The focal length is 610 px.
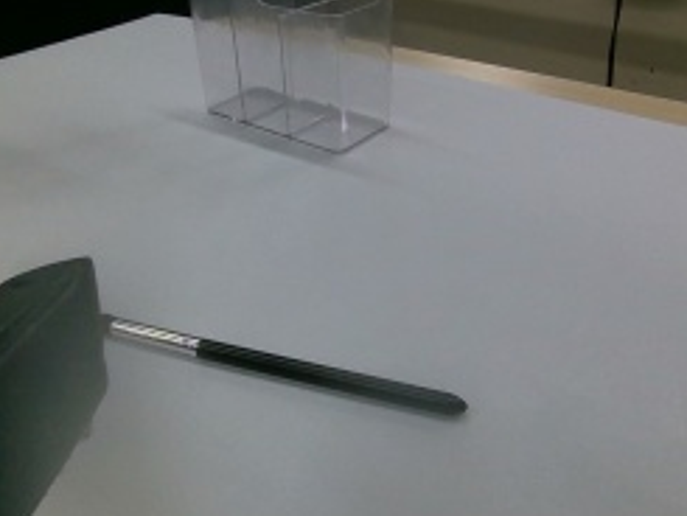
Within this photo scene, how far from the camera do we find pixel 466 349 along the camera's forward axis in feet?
0.783

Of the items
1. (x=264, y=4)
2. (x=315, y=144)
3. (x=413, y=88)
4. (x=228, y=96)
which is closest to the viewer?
(x=264, y=4)

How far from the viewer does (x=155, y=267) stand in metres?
0.288

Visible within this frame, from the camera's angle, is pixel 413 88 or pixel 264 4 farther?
pixel 413 88

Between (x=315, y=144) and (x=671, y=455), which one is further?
(x=315, y=144)

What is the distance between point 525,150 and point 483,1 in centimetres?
126.7

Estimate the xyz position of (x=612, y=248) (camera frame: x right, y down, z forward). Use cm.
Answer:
(12.8, -0.5, 28.9)

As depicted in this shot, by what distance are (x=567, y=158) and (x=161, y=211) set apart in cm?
24.0

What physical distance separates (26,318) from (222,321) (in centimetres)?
18.8

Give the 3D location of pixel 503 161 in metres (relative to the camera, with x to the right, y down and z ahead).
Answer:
(0.096, -0.058, 0.364)

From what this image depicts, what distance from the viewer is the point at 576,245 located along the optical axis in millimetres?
293

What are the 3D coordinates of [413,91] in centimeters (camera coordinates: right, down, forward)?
(5.3, -12.7, 46.0)

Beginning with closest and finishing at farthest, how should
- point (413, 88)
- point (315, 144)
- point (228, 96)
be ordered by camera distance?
1. point (315, 144)
2. point (228, 96)
3. point (413, 88)

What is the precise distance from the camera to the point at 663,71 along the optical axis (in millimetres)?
1355

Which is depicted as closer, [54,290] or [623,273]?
[54,290]

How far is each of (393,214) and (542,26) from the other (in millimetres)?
1322

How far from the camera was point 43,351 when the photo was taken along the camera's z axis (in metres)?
0.071

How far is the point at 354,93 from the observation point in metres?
0.365

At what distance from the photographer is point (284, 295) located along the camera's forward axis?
0.268 m

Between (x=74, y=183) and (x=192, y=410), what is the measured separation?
7.93 inches

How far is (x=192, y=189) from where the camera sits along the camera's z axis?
1.142ft

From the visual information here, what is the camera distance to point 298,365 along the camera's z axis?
0.749 feet
